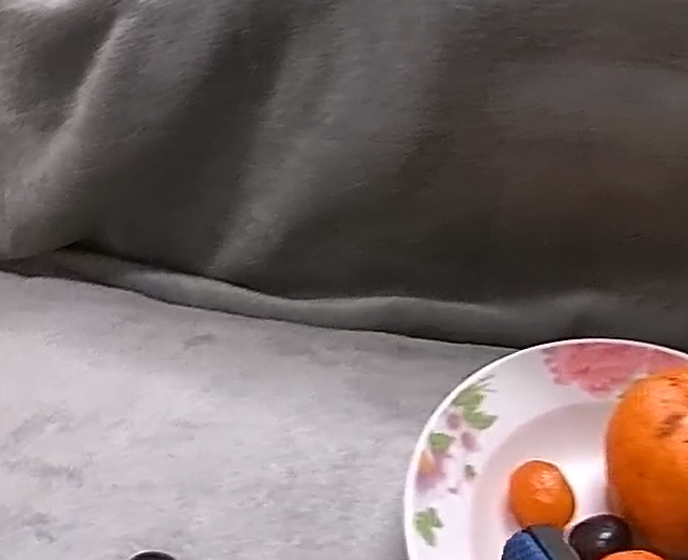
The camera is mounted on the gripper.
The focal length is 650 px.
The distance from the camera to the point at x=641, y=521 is 19.4 cm.
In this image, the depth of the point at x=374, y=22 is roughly 25.7 cm.
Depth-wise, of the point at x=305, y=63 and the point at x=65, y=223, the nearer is the point at x=305, y=63.
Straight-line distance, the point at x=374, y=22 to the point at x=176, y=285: 18.6 cm.
